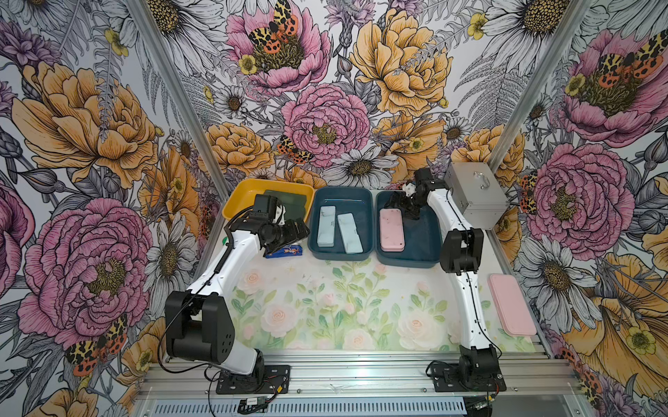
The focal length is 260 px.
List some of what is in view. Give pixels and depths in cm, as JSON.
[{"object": "small teal plastic tray", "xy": [323, 196], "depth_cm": 113.4}]
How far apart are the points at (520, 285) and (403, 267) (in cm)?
44.2
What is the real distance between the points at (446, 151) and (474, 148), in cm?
10.9
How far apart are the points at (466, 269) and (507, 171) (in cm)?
57.5
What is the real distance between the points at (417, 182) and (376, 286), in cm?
40.3
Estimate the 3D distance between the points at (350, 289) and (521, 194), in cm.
72.6
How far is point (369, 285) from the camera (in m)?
0.94
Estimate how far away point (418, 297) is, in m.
0.91
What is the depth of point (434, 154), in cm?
112.0
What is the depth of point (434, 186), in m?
0.85
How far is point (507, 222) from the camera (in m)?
1.07
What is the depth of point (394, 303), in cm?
90.5
